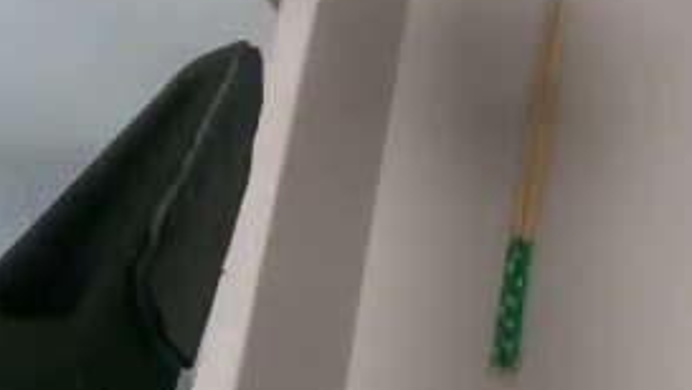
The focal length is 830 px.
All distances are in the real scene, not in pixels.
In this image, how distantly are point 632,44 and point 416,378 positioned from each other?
0.235 m

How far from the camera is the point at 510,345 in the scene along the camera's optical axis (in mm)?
456

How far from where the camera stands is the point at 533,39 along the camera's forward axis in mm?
504

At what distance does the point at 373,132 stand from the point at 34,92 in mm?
220

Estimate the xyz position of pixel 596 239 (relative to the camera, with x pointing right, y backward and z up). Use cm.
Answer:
(14.4, -46.3, -2.7)

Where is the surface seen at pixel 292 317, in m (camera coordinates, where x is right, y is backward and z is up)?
(-0.022, -0.408, -0.056)

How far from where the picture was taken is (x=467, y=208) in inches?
19.26

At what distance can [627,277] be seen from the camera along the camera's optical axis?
17.79 inches

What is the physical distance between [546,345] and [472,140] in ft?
0.420

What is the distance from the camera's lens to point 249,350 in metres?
0.370

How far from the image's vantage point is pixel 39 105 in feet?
1.911

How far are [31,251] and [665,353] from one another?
15.95 inches

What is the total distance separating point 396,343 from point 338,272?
0.195ft

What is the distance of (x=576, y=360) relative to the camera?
449 millimetres

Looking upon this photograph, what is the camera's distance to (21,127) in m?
0.638

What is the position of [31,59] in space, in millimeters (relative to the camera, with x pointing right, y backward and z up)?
(-174, -508, 79)

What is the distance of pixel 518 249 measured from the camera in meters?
0.468

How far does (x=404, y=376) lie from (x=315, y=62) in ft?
0.605
